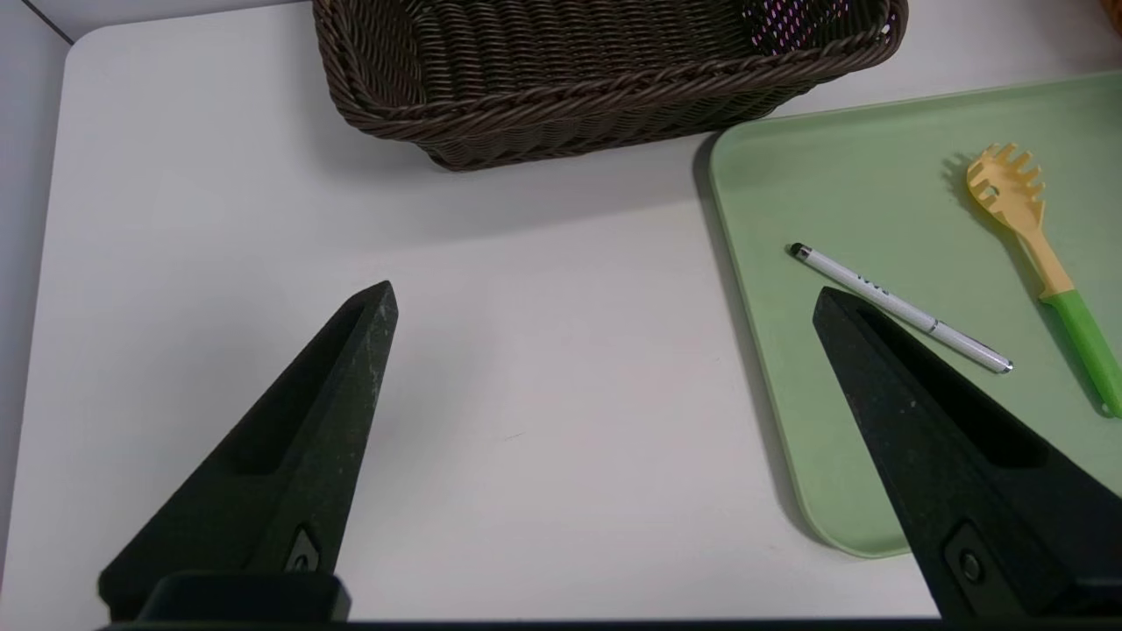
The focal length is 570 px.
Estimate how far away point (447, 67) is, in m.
0.38
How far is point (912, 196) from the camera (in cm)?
36.5
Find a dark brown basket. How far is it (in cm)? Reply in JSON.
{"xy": [574, 68], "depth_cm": 38.5}
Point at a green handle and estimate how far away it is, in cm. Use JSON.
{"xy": [1092, 347], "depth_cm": 32.0}
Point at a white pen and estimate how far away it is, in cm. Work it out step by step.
Position in the image: (816, 259)
Endpoints: (789, 246), (1010, 370)
Apparent size = √((1010 - 789)² + (370 - 246)²) = 253 px
Physical size ≈ 14.2 cm
Depth = focal length × physical size / apparent size = 570 × 14.2 / 253 = 32.0 cm
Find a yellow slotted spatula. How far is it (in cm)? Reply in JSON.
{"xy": [1003, 187], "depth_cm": 35.3}
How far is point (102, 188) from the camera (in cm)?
37.0
